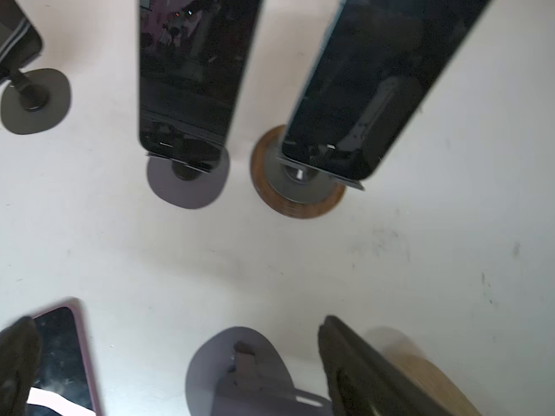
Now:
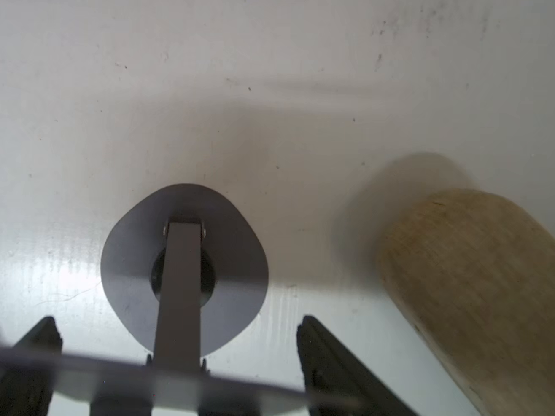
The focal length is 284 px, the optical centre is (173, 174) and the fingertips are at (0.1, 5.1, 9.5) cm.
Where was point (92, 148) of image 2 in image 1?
[189, 296]
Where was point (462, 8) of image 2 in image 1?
[394, 245]
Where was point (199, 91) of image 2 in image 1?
[253, 271]
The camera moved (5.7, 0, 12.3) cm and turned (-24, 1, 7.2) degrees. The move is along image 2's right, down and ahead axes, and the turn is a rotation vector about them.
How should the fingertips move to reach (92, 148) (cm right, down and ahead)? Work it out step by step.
Same point in image 1: (189, 296)
Lens distortion: small
With the camera's turn undone = (189, 296) rotated by (24, -1, -7.2) degrees = (190, 168)
Shift in x = 190 - 92 = 98 px
Pixels from centre = 190 - 173 = 17 px
Depth = (focal length * move right - pixels from centre * move ahead) / shift = (284 * 5.7 - 17 * 12.3) / 98 = (1618.8 - 209.1) / 98 = 1409.7 / 98 = 14.4 cm
Right of the camera = (x - centre x) * depth / focal length = (92 - 173) * 14.4 / 284 = -4.1 cm
Down from the camera = (y - centre y) * depth / focal length = (148 - 174) * 14.4 / 284 = -1.3 cm
From the fingertips = (right, down, depth) - fingertips = (-4.1, -1.3, 14.4) - (0.1, 5.1, 9.5) = (-4.2, -6.4, 4.9) cm
Is that point where the fingertips would close? no
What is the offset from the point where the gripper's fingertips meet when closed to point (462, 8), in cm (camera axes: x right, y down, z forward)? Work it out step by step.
Same point in image 1: (394, 245)
Lens distortion: small, but non-square pixels can throw off triangulation
Depth by eye ~ 13.5 cm
Right of the camera ~ 13.8 cm
Down from the camera ~ -7.4 cm
From the fingertips = (right, down, depth) - fingertips = (13.8, -7.4, 13.5) - (0.1, 5.1, 9.5) = (13.7, -12.5, 4.0) cm
Is that point where the fingertips would close? no
